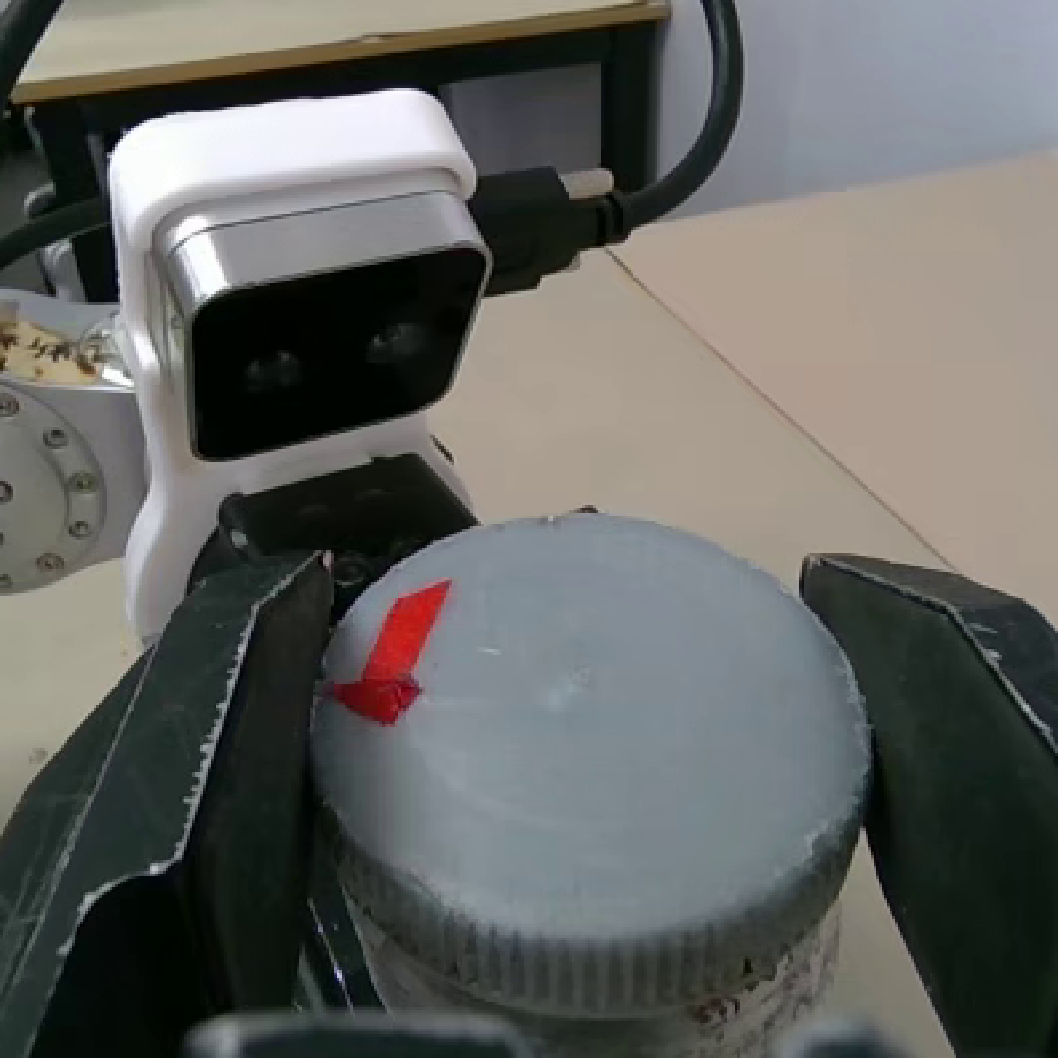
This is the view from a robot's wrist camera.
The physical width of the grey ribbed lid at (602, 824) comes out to 43 mm.
